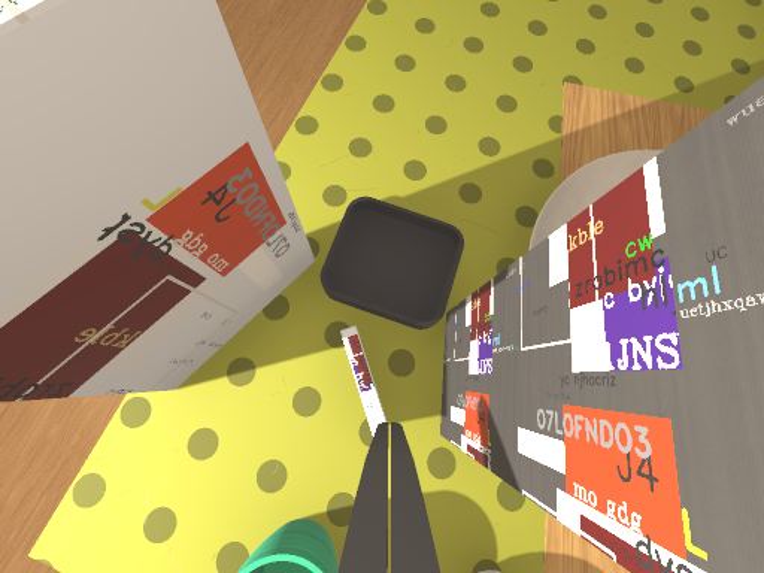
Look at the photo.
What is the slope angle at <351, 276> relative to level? 0 degrees
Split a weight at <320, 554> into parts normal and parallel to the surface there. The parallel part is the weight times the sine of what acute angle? 86 degrees
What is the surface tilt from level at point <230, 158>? 90 degrees
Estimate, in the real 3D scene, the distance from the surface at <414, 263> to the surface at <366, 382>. 9.7 cm
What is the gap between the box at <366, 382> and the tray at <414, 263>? 1.7 cm
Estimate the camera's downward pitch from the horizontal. 75 degrees
